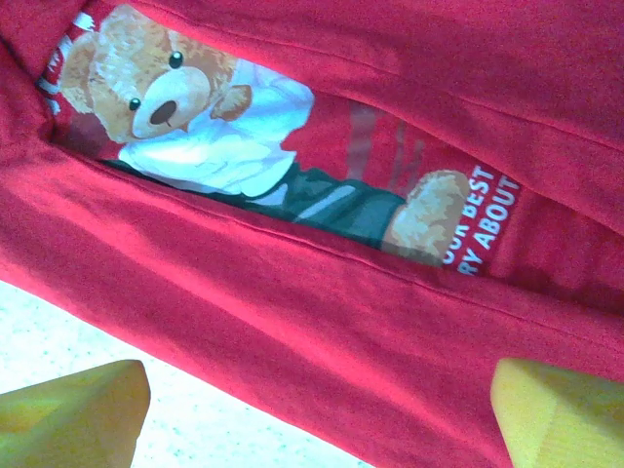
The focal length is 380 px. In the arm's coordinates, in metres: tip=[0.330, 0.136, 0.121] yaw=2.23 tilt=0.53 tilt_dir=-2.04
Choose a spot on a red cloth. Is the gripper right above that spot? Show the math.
Red cloth: pixel (371, 348)
Spot straight below the gripper: (366, 311)
Gap right in the picture ≈ 0.002 m
Gap up in the picture ≈ -0.018 m
Picture right, in the arm's axes = (cos(yaw), sin(yaw)) = (cos(2.23), sin(2.23)) = (-0.612, 0.790)
Picture up, in the arm's axes = (-sin(yaw), cos(yaw)) = (-0.790, -0.612)
Move = gap right × picture right + gap up × picture up = 0.002 × (-0.612, 0.790) + (-0.018) × (-0.790, -0.612) = (0.013, 0.013) m
Target = tip + move = (0.330, 0.136) + (0.013, 0.013) = (0.343, 0.149) m
Distance to move = √(0.013² + 0.013²) = 0.018 m
Lined up (within 0.02 m)? 0.018 < 0.02, so yes
